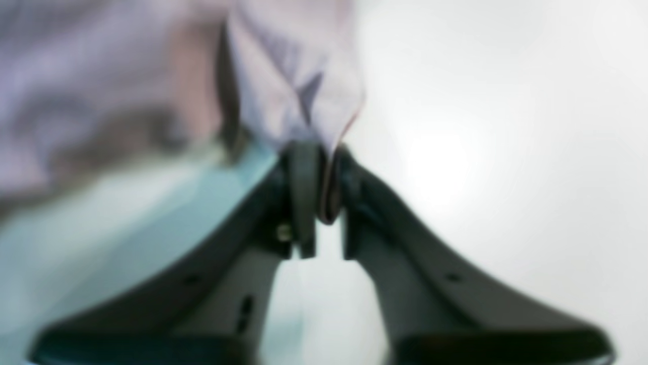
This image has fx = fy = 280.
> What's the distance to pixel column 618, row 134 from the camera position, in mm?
I'd estimate 195mm.
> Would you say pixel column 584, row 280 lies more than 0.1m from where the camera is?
Yes
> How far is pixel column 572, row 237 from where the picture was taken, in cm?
Depth: 18.6cm.
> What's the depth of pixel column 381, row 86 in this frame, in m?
Close to 0.168m.
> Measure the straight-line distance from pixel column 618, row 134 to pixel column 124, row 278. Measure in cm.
Just about 32.4cm.
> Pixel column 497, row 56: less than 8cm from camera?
No
